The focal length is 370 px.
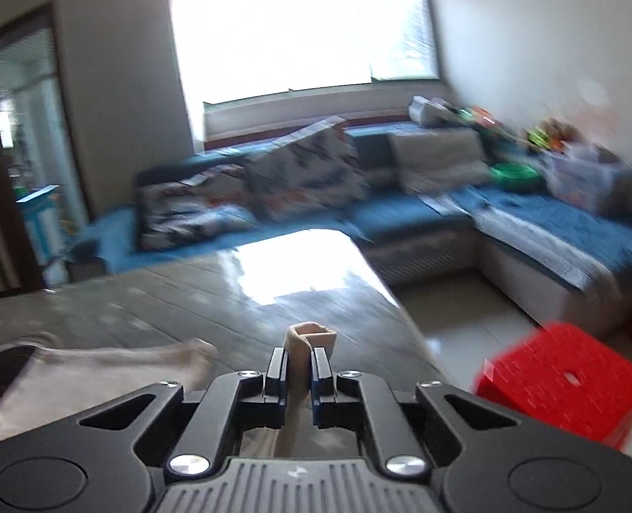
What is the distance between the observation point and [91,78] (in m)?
1.784

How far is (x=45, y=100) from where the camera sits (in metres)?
3.225

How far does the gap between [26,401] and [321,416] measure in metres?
0.452

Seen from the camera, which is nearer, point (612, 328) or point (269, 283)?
point (269, 283)

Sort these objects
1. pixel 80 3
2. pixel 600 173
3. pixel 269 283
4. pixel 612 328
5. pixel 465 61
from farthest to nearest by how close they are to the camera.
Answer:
pixel 465 61 → pixel 80 3 → pixel 600 173 → pixel 612 328 → pixel 269 283

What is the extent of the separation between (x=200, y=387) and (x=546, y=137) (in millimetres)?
2200

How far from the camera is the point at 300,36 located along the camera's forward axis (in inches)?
102.28

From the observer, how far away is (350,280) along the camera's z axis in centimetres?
52.8

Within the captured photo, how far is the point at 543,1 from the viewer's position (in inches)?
57.03

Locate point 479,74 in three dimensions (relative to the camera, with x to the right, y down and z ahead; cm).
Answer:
(124.7, -138.1, 233.7)

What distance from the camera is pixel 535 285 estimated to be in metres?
1.298

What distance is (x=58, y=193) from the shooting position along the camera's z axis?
3258mm

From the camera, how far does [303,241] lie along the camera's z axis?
2.273 feet

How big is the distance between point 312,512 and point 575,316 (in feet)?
4.689

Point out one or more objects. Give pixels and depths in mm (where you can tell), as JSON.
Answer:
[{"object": "red stool", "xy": [565, 380], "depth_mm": 510}, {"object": "blue sofa", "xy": [406, 218], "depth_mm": 1709}, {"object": "sleeve", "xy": [310, 339]}]

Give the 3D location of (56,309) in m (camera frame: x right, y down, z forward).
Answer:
(-0.487, 0.095, 0.564)

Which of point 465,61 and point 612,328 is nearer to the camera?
point 612,328

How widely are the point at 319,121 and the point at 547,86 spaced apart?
1.678 metres
